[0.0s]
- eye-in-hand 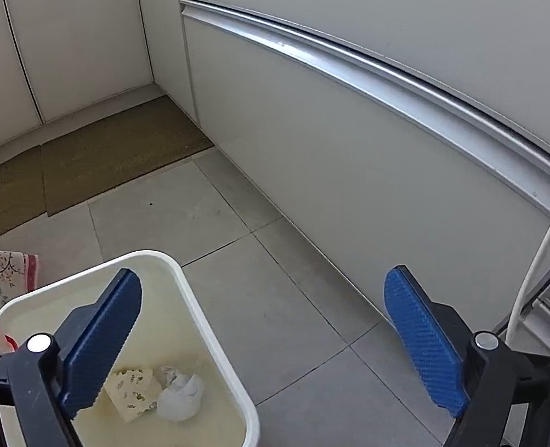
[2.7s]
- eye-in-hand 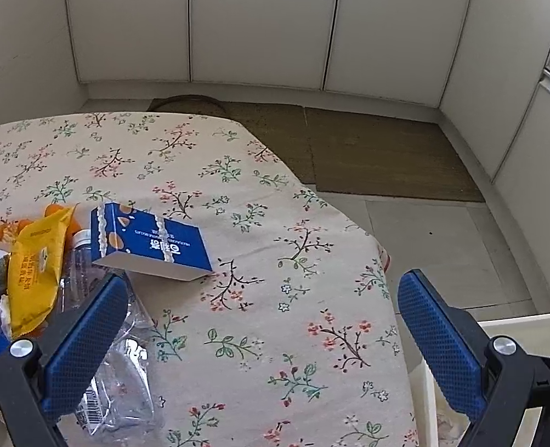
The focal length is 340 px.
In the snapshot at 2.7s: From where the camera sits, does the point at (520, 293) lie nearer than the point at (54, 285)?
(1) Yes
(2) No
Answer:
(2) No
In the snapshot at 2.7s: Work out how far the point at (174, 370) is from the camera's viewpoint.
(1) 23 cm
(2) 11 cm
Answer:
(1) 23 cm
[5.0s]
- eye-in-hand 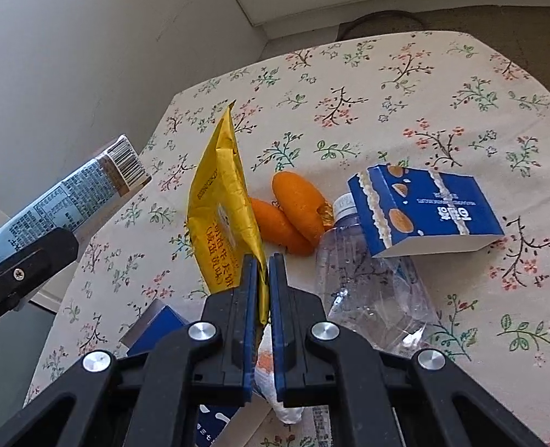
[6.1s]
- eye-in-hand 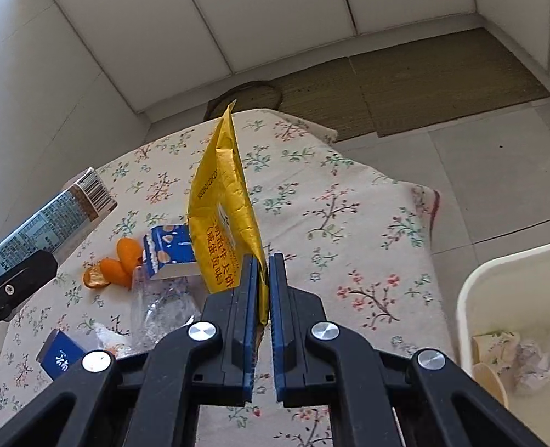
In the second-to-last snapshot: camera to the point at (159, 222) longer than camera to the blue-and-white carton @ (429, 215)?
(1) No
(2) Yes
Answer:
(2) Yes
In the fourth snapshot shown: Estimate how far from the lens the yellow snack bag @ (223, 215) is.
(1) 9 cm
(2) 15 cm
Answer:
(2) 15 cm
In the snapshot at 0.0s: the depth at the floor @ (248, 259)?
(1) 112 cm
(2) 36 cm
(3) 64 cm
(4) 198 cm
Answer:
(3) 64 cm
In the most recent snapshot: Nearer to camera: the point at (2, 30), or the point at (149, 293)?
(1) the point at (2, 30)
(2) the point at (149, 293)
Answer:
(2) the point at (149, 293)
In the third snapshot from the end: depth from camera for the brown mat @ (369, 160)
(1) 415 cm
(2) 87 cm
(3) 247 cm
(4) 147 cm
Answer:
(2) 87 cm
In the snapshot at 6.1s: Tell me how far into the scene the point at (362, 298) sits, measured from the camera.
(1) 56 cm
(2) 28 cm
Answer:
(2) 28 cm
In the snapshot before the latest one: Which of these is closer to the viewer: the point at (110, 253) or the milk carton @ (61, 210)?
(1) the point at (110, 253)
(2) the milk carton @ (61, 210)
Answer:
(2) the milk carton @ (61, 210)
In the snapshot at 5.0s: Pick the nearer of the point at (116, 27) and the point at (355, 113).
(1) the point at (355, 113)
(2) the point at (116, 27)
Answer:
(1) the point at (355, 113)
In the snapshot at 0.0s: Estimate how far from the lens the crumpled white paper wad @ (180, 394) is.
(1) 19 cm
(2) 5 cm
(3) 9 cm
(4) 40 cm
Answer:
(4) 40 cm
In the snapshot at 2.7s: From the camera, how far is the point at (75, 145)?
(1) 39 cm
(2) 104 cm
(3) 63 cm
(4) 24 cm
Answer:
(1) 39 cm
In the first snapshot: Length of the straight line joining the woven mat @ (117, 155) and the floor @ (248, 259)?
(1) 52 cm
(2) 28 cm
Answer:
(1) 52 cm
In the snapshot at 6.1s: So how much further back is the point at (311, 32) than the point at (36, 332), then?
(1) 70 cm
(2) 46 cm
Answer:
(2) 46 cm
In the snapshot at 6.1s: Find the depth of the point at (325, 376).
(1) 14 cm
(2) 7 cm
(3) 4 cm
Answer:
(2) 7 cm
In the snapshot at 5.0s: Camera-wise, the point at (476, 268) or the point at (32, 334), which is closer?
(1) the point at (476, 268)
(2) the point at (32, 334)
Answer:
(1) the point at (476, 268)
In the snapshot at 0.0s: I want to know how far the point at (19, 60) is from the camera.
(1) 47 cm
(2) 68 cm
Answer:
(2) 68 cm
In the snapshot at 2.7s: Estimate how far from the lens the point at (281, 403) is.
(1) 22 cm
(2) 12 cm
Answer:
(1) 22 cm
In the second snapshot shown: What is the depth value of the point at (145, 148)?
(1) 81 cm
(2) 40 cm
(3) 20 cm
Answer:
(2) 40 cm
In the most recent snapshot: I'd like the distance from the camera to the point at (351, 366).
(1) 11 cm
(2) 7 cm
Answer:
(2) 7 cm
